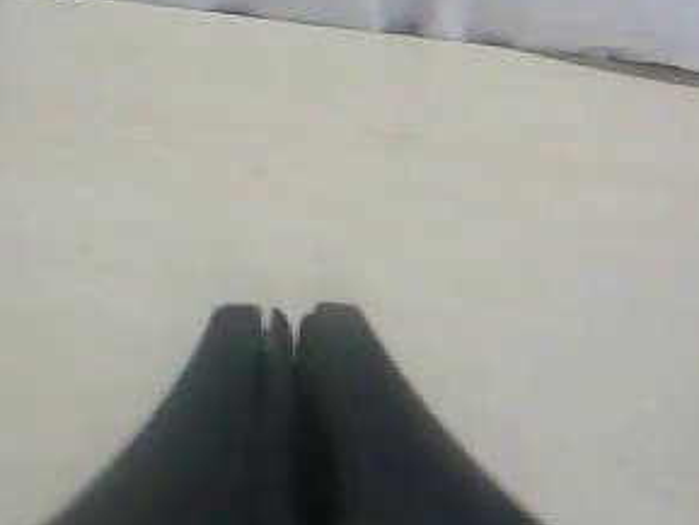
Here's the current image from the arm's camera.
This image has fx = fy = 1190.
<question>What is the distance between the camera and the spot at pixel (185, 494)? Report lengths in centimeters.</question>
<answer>8.1 centimeters.</answer>
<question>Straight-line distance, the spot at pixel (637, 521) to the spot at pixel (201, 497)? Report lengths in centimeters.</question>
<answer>33.4 centimeters.</answer>
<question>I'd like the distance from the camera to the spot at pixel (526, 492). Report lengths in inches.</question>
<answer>15.7 inches.</answer>
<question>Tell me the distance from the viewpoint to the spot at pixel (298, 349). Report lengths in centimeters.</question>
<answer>10.9 centimeters.</answer>
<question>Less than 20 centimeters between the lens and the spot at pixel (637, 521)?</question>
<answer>No.</answer>
